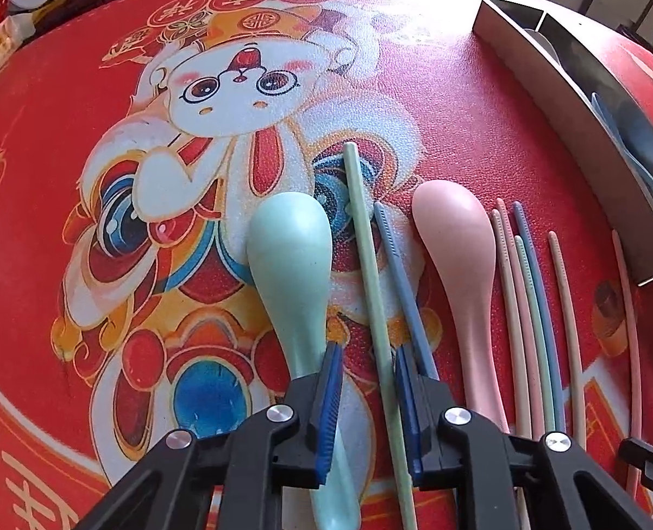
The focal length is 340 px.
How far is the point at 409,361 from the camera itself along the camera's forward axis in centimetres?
10.7

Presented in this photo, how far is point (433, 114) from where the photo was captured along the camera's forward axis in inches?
7.27

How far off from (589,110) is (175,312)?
0.257 m

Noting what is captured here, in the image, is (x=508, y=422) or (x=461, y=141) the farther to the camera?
(x=461, y=141)

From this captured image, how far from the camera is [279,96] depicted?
19.0cm

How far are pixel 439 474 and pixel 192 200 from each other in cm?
15.8

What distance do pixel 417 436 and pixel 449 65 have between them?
0.247 meters

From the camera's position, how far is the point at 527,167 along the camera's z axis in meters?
0.170

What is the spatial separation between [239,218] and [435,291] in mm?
97

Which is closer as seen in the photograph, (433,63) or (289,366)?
(289,366)

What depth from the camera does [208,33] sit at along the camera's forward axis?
0.231 metres

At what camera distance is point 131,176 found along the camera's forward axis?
169mm

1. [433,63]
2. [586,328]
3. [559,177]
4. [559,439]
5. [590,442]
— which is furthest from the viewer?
[433,63]

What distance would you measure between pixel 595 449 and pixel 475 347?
0.306 feet

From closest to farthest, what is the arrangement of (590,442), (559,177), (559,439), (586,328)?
1. (559,439)
2. (590,442)
3. (586,328)
4. (559,177)

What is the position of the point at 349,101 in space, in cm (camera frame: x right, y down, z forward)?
(1.2, -10.0, 18.8)

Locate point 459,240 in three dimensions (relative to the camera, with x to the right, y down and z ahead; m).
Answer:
(0.055, -0.010, 0.132)

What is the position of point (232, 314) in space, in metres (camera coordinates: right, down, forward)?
(-0.040, 0.021, 0.138)

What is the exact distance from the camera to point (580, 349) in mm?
127

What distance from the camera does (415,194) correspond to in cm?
15.3

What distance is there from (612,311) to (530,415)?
0.084 m

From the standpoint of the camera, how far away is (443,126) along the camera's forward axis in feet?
0.593
